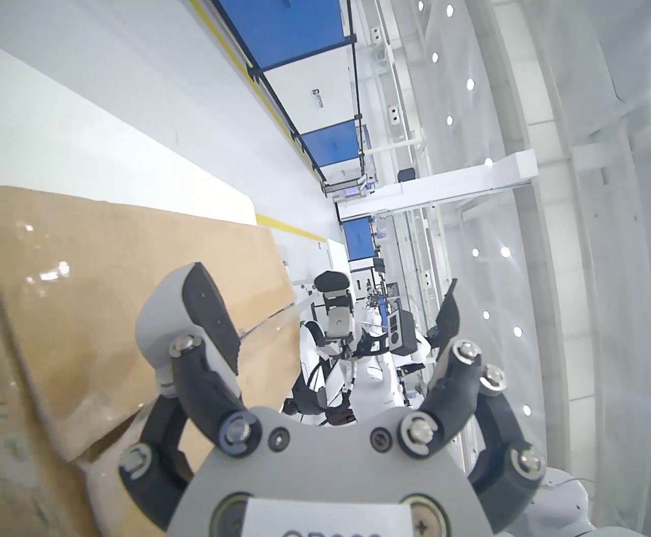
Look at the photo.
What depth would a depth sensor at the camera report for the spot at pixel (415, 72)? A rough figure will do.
6.0 m

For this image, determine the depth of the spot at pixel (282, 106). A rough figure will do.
3.2 m

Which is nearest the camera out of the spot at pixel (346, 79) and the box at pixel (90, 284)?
The box at pixel (90, 284)

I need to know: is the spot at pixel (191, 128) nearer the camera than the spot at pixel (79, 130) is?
No

